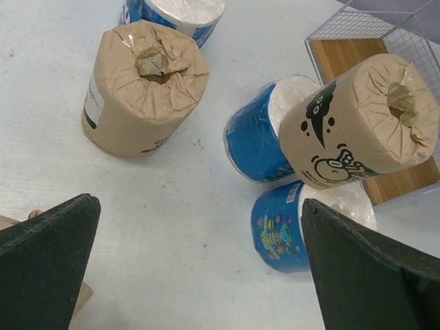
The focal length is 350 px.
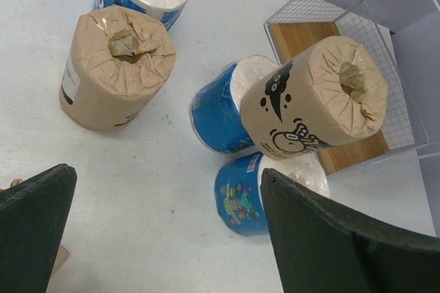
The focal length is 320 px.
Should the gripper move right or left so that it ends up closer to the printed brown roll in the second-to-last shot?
left
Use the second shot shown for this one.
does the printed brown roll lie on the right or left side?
left
